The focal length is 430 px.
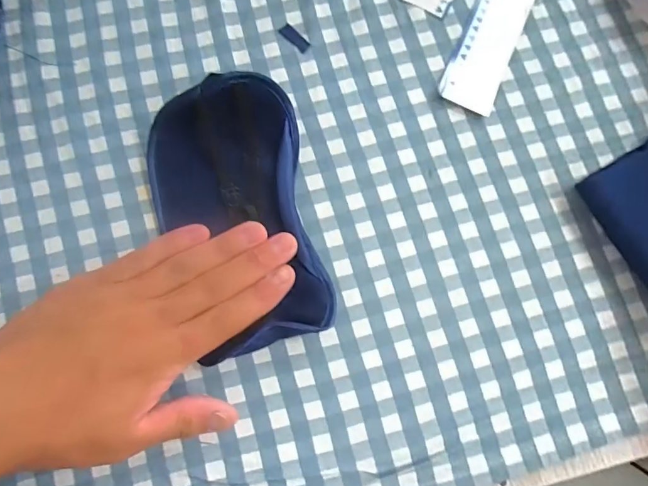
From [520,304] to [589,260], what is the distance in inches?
2.07

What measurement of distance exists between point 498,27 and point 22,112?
315mm

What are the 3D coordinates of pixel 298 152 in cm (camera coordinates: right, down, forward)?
(-1.6, -5.5, 26.2)

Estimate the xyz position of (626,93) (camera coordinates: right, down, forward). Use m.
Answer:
(0.196, -0.098, 0.306)

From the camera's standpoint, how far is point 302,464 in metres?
0.239

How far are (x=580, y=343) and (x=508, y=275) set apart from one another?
56 mm

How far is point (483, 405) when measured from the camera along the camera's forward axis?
258 mm

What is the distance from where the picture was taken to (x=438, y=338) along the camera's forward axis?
0.862ft

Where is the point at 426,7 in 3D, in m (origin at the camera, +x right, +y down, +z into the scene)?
(0.067, -0.157, 0.299)

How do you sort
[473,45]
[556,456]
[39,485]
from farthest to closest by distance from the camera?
[473,45], [556,456], [39,485]

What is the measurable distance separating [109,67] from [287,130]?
126mm

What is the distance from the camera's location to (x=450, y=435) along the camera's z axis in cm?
25.2

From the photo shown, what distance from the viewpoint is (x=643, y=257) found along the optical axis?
0.278 meters

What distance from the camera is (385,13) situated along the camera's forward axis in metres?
0.295

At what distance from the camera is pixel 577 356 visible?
271 millimetres

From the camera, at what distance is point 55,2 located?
26.9 centimetres

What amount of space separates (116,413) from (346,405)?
0.125m

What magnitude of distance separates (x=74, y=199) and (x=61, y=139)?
0.041 m

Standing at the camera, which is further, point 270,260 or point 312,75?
point 312,75

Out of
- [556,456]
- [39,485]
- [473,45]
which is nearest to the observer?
[39,485]

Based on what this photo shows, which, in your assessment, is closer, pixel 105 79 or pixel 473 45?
pixel 105 79

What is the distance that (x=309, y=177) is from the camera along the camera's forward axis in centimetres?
27.0

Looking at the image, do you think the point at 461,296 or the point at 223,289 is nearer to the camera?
the point at 223,289
